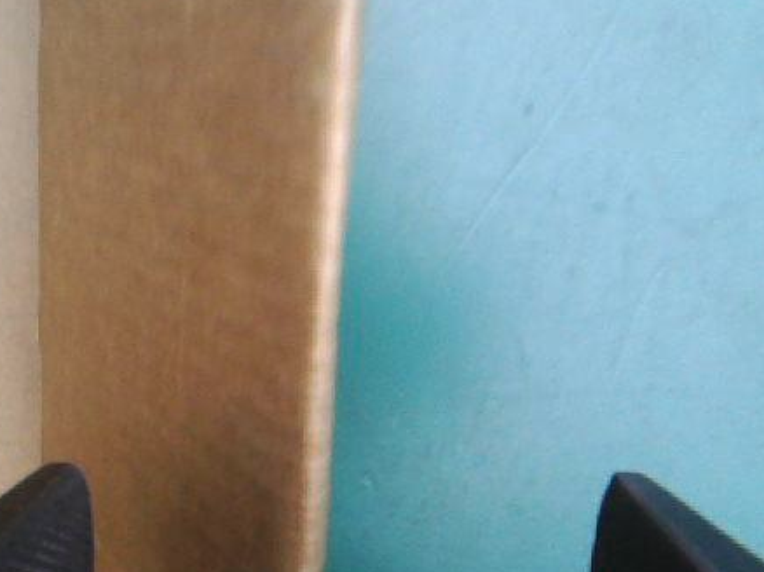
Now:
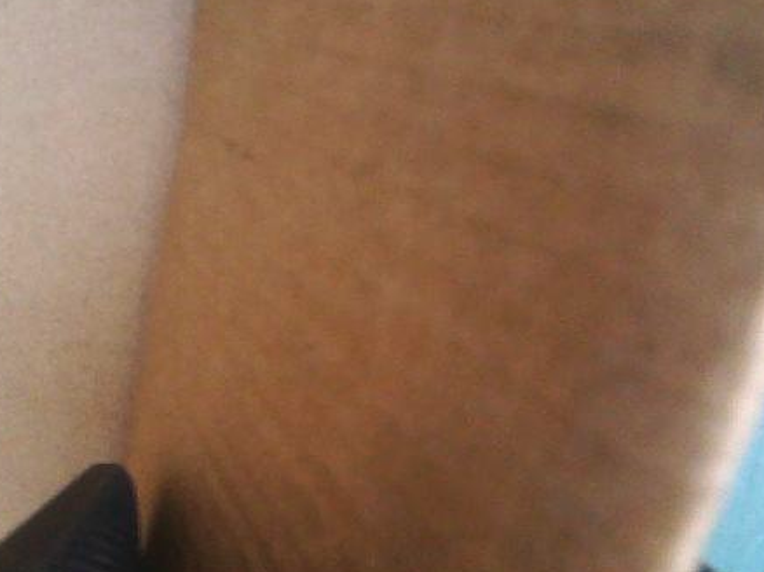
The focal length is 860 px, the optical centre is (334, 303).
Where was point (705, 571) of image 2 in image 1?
on the gripper
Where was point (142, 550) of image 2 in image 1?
on the gripper
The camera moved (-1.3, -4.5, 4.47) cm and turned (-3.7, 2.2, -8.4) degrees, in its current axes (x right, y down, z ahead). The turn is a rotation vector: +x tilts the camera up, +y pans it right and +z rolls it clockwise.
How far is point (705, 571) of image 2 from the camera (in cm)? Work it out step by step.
In image 1: it moves with the camera, so can't triangulate
Depth ≈ 9.1 cm
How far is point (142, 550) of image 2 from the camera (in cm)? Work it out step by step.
In image 1: it moves with the camera, so can't triangulate
Depth ≈ 12.6 cm
